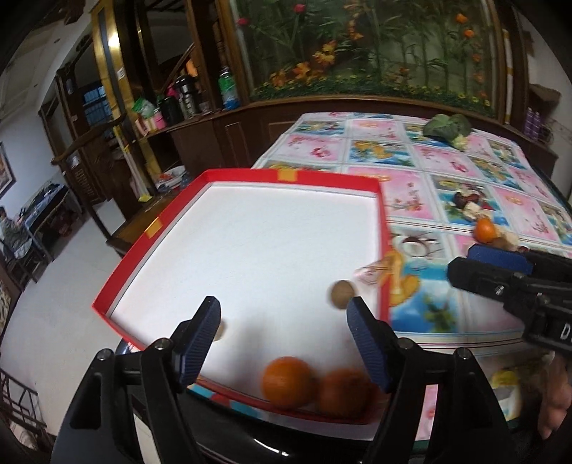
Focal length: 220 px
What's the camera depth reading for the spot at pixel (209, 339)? 9.3 cm, roughly.
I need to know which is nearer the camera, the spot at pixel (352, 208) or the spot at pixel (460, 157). The spot at pixel (352, 208).
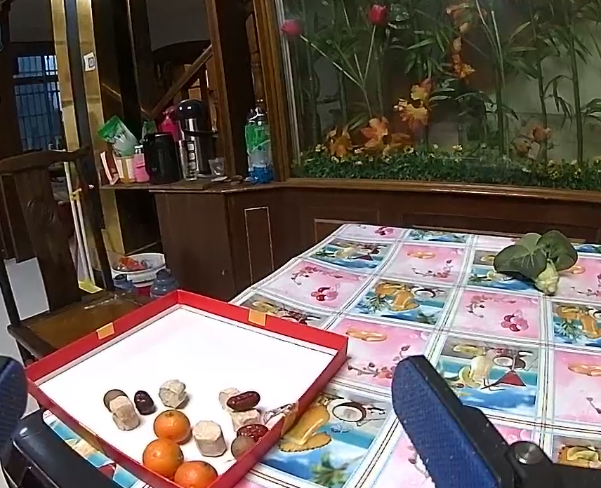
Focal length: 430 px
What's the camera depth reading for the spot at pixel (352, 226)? 95.1 cm, roughly.
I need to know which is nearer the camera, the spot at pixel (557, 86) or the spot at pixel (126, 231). The spot at pixel (557, 86).
